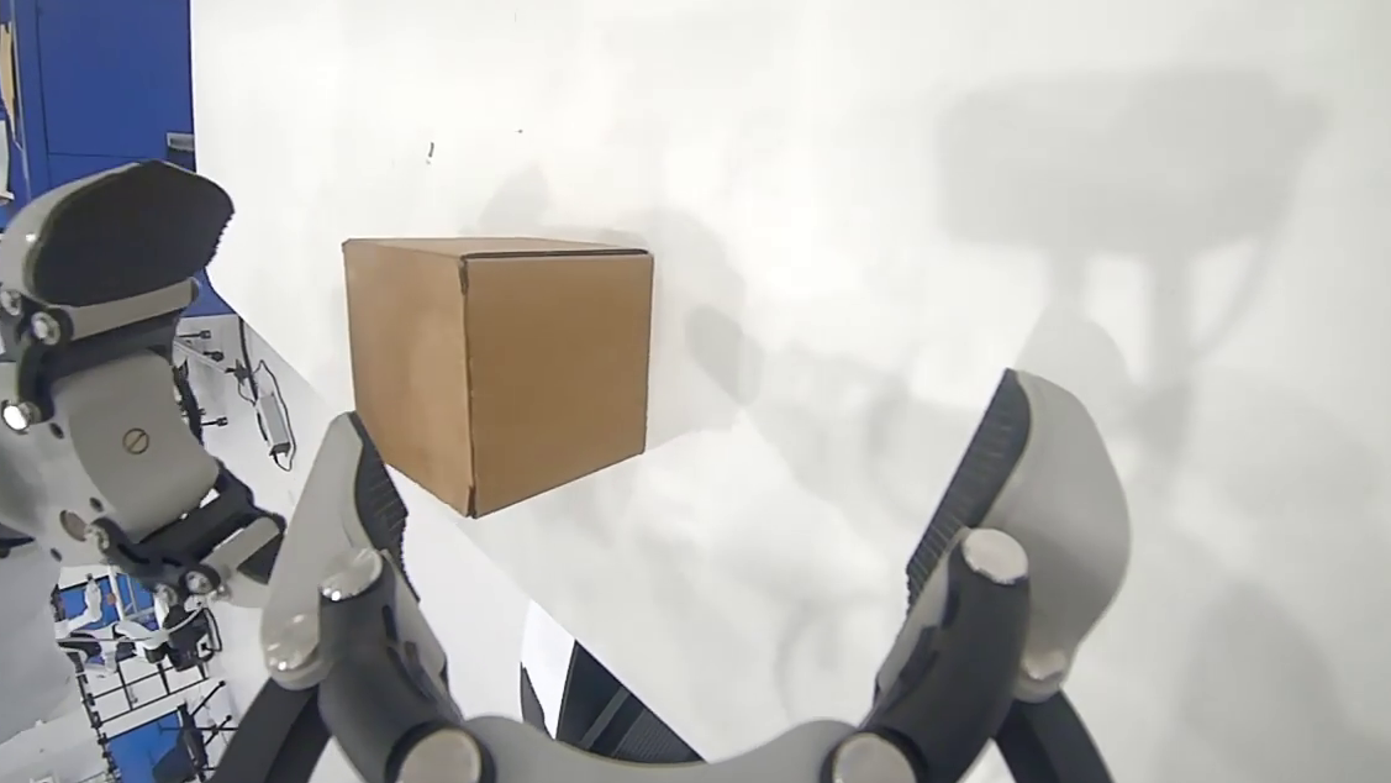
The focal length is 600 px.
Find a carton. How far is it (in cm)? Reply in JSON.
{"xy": [499, 368], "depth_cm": 17.8}
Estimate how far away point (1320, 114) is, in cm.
11.0
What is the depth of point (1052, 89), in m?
0.139
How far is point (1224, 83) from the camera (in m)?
0.119
